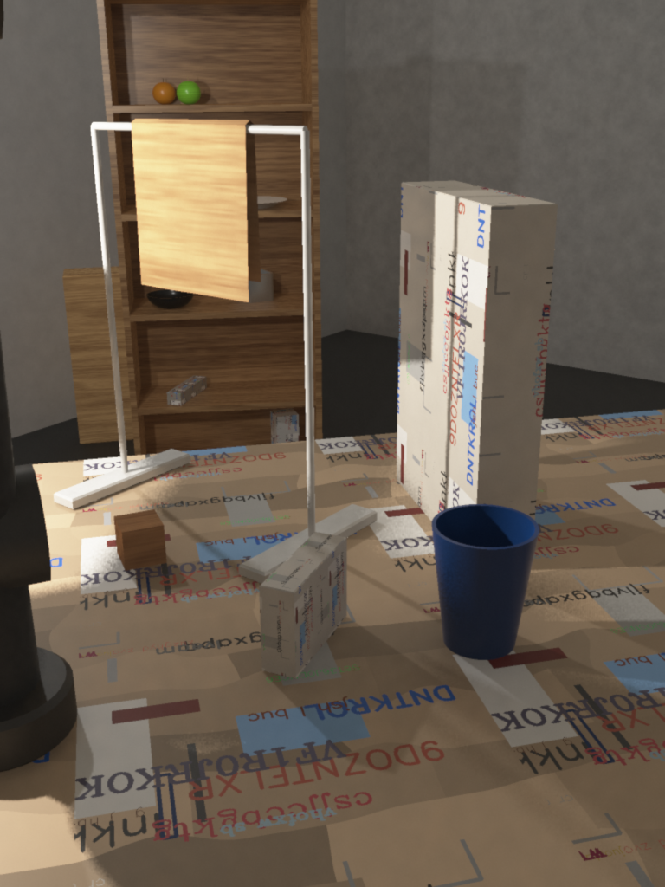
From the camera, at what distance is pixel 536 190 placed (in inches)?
159.56

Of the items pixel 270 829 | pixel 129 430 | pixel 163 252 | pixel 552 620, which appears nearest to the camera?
pixel 270 829

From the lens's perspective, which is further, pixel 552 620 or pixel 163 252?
pixel 163 252

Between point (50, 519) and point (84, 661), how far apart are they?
0.863ft

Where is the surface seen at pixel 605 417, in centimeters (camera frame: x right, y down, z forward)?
(34.2, -3.2, 119.4)

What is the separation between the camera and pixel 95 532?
35.17 inches

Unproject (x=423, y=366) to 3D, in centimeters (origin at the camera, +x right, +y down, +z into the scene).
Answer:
(8.5, -7.2, 88.9)

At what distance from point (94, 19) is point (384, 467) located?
2841mm

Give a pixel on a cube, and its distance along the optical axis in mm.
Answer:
(140, 540), 817 mm

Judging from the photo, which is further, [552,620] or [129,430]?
[129,430]

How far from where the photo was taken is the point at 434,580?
31.49 inches

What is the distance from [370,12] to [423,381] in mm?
3883

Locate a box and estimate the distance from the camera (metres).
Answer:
(472, 344), 0.769 metres

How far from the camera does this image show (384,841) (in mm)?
522

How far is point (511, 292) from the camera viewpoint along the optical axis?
736mm

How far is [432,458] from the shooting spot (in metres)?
0.89

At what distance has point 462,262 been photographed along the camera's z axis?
0.77 m

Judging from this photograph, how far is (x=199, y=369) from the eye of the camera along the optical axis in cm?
295.9

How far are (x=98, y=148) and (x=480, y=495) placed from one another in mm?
476
